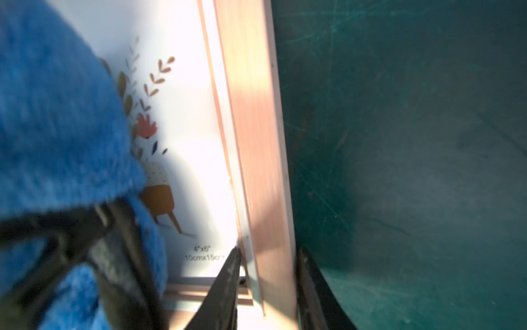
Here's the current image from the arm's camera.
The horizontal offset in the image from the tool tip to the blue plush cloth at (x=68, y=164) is 58 mm left.
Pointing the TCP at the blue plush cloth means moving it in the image up.
